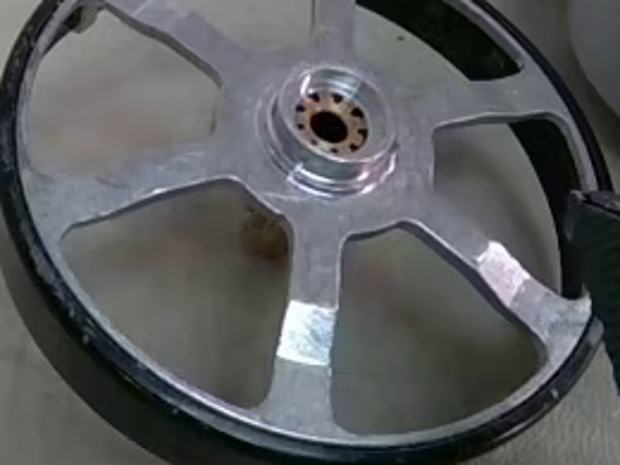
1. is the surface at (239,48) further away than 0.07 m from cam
yes
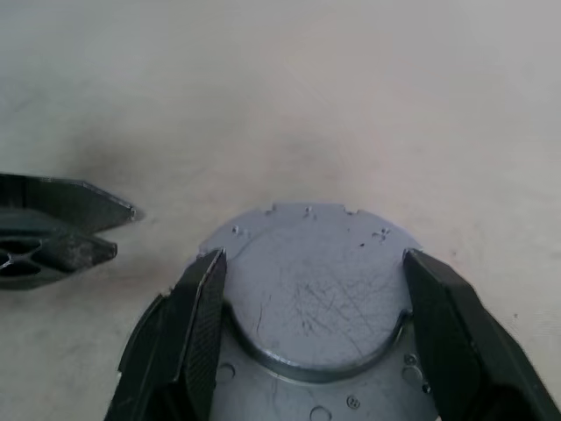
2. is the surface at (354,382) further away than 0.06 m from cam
yes
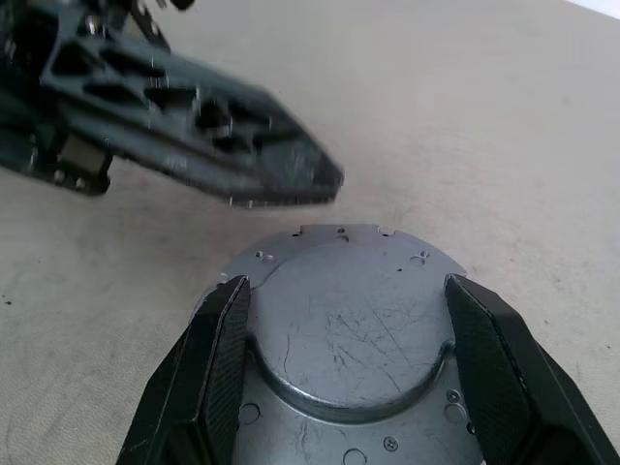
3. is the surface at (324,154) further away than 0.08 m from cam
yes
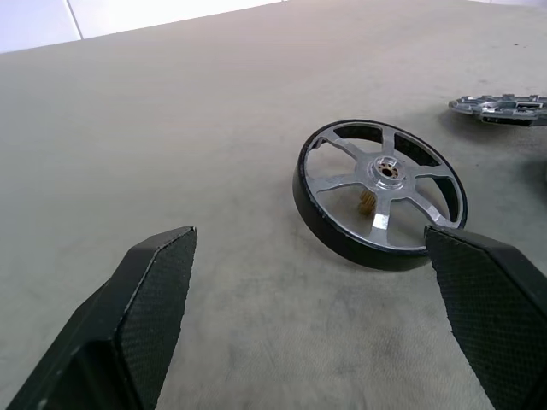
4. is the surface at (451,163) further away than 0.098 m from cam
yes
